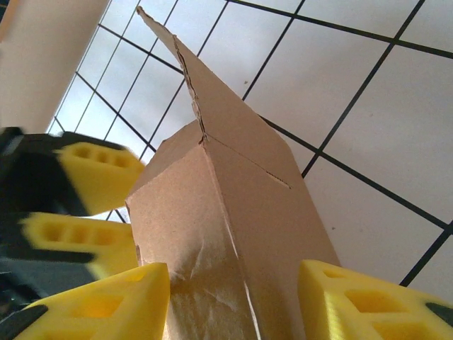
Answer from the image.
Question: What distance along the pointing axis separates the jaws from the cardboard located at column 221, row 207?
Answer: 0.9 cm

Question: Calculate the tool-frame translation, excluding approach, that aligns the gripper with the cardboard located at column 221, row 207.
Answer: 0.4 cm to the left, 2.2 cm up

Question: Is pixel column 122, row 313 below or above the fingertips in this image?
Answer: below

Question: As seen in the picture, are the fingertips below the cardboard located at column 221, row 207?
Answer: yes

